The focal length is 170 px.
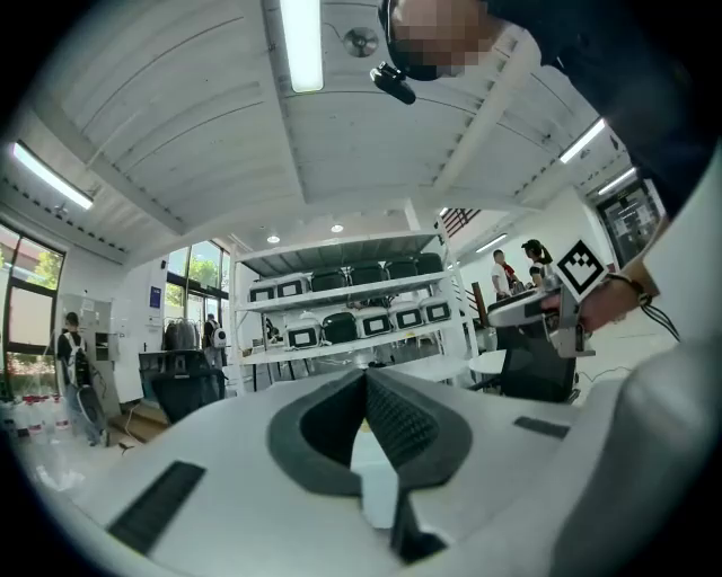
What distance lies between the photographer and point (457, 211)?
4392mm

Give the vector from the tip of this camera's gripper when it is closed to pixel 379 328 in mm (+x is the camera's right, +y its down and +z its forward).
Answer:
(154, 313, 1309)

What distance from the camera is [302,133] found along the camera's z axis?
1.215 meters

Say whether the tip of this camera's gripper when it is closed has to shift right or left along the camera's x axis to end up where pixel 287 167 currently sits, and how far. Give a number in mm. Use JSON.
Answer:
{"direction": "left", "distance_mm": 711}

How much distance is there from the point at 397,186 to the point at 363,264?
152.1cm

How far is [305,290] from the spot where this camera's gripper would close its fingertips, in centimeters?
136.8

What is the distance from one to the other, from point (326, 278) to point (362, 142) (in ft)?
4.787

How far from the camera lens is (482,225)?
376.4 centimetres

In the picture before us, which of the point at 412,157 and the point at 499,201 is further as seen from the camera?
the point at 499,201

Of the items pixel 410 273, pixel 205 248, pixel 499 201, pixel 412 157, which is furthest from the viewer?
pixel 205 248

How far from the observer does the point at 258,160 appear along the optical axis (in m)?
1.356

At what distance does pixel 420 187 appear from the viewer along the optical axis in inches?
87.62

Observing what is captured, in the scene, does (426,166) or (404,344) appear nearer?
(426,166)

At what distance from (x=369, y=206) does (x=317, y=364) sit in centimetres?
341.7

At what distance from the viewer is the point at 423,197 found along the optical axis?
2.200 metres

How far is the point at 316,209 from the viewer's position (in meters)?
1.996

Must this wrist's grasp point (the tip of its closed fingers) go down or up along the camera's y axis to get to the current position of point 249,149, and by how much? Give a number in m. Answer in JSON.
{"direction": "up", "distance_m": 1.371}

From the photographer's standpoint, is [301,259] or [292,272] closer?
[301,259]

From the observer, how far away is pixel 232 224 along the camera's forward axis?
6.016ft

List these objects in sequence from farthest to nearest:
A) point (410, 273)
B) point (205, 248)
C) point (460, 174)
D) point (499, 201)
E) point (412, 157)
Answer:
point (205, 248) > point (499, 201) > point (460, 174) > point (412, 157) > point (410, 273)

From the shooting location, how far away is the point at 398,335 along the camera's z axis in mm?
1231

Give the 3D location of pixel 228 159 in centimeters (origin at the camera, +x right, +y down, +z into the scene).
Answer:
(-132.0, -126.6, 120.1)

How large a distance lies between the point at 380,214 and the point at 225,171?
3.961m

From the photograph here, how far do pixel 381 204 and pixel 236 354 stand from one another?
7.552 ft

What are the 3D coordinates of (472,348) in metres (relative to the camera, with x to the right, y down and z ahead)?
(0.968, 0.550, 1.272)

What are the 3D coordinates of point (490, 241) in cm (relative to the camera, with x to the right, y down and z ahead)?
(386.7, -131.8, 427.6)

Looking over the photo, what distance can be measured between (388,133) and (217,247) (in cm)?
645.8
